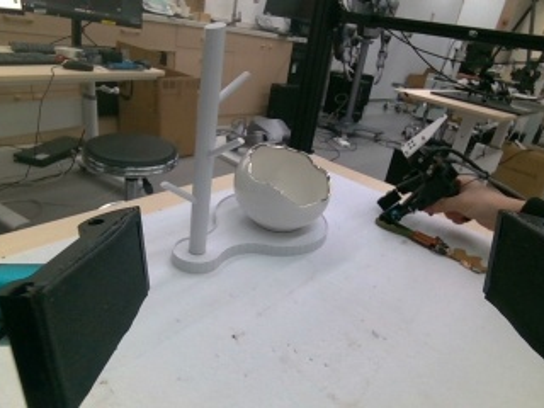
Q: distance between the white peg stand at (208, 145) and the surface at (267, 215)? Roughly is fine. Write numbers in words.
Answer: Five inches.
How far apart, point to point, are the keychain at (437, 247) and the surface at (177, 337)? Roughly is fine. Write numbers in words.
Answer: Sixteen inches.
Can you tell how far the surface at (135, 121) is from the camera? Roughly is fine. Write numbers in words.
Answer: Ninety-six inches.
